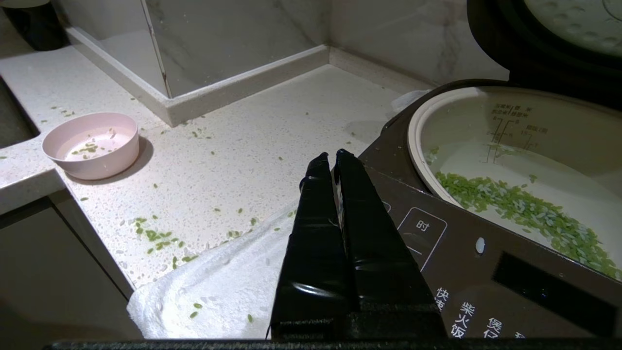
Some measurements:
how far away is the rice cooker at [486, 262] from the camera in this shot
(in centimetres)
approximately 14.4 centimetres
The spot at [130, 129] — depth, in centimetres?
approximately 49.0 centimetres
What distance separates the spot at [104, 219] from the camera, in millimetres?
approximately 404 millimetres
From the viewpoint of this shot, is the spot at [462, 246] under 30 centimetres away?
yes
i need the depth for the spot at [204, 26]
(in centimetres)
approximately 52.4 centimetres
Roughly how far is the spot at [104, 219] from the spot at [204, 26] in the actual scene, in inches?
approximately 13.4 inches
